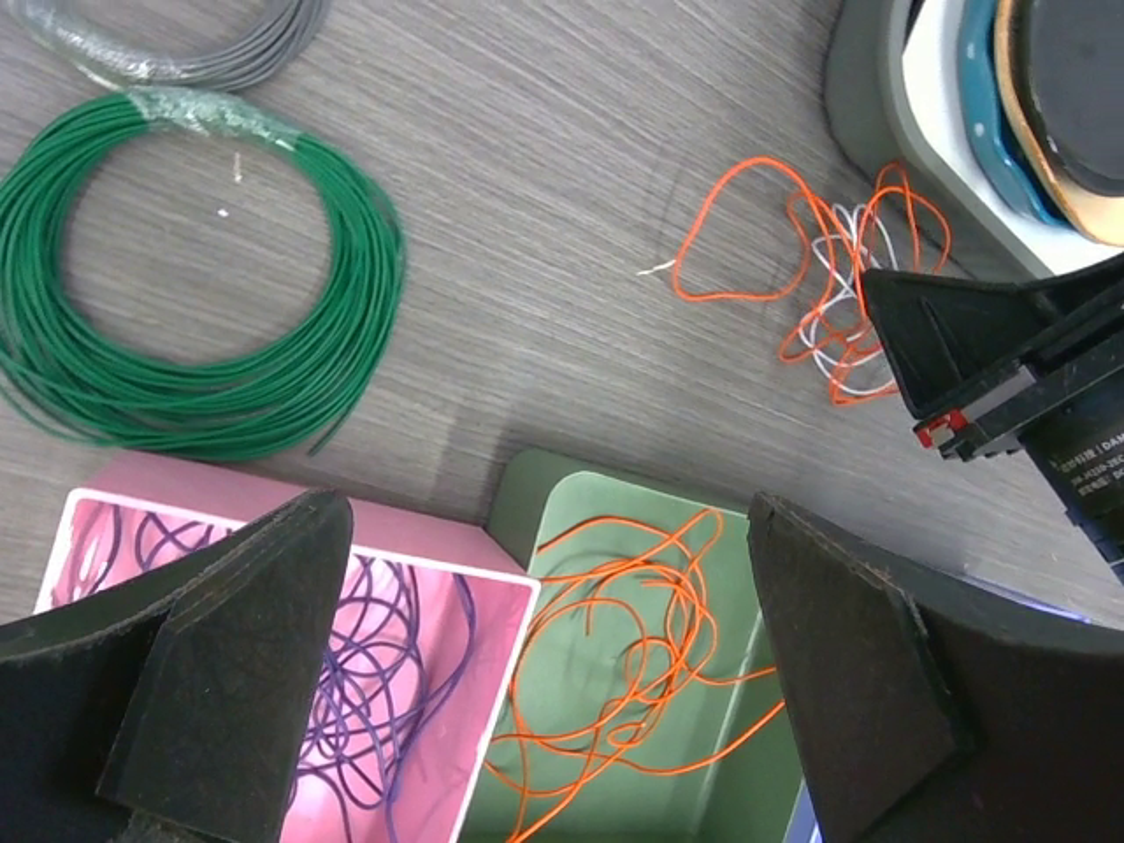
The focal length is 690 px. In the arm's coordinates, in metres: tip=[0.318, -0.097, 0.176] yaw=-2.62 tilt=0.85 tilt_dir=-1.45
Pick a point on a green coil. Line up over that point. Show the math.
Green coil: at (92, 390)
Where the gripper would land: (399, 428)
Error right in the picture ≈ -0.110 m
Error up in the picture ≈ 0.019 m
Picture right, in the arm's axes = (cos(yaw), sin(yaw)) = (cos(-2.62), sin(-2.62)) = (-0.867, -0.498)
Picture up, in the arm's axes = (-sin(yaw), cos(yaw)) = (0.498, -0.867)
Move = error right × picture right + error up × picture up = -0.110 × (-0.867, -0.498) + 0.019 × (0.498, -0.867) = (0.105, 0.038) m
Goal = tip + move = (0.318, -0.097) + (0.105, 0.038) = (0.423, -0.059) m
Distance to move = √(0.105² + 0.038²) = 0.112 m
Already lined up (within 0.02 m)? 0.112 ≥ 0.02, so no
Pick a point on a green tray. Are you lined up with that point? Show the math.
Green tray: at (740, 799)
Where the gripper would land: (399, 428)
Error right in the picture ≈ 0.175 m
Error up in the picture ≈ -0.211 m
Picture right, in the arm's axes = (cos(yaw), sin(yaw)) = (cos(-2.62), sin(-2.62)) = (-0.867, -0.498)
Picture up, in the arm's axes = (-sin(yaw), cos(yaw)) = (0.498, -0.867)
Move = error right × picture right + error up × picture up = 0.175 × (-0.867, -0.498) + (-0.211) × (0.498, -0.867) = (-0.257, 0.096) m
Goal = tip + move = (0.318, -0.097) + (-0.257, 0.096) = (0.061, -0.001) m
Distance to move = √((-0.257)² + 0.096²) = 0.274 m
Lined up (within 0.02 m)? 0.274 ≥ 0.02, so no
